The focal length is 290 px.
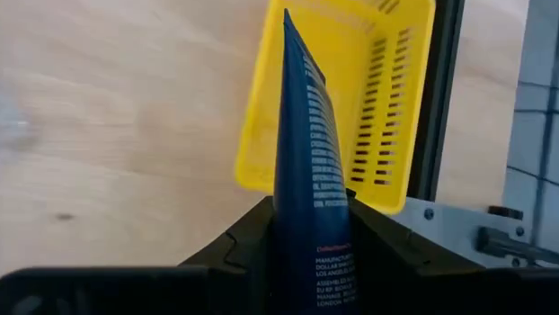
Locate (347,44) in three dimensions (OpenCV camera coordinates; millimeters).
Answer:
(52, -87, 228)

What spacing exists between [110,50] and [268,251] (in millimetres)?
164

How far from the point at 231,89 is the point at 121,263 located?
12.9cm

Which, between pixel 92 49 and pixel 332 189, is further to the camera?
pixel 92 49

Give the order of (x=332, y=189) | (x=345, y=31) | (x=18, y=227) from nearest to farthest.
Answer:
1. (x=332, y=189)
2. (x=18, y=227)
3. (x=345, y=31)

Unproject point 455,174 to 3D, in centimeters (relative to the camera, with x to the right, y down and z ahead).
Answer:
(16.3, 1.5, 27.3)

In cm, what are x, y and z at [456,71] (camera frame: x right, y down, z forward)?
(16.4, -8.0, 27.3)

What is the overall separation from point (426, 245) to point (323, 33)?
0.191 metres

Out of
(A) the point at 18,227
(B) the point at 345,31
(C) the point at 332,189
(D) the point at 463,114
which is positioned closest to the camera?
(C) the point at 332,189

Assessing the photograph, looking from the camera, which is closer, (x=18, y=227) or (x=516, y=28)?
(x=18, y=227)

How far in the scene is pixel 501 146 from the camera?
11.68 inches

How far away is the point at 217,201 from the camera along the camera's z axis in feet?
0.650

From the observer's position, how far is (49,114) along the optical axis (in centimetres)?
16.4

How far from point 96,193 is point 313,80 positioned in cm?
15.3

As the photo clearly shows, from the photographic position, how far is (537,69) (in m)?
1.078

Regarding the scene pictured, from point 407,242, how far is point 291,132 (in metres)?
0.040

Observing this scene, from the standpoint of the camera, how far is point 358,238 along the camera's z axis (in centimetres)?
8.4

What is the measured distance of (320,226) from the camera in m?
0.076

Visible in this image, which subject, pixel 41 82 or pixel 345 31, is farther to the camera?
pixel 345 31

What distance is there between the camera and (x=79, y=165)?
0.555ft

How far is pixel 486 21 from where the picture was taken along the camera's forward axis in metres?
0.284

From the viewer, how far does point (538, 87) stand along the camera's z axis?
1.080 metres

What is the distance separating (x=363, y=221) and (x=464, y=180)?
24.7cm
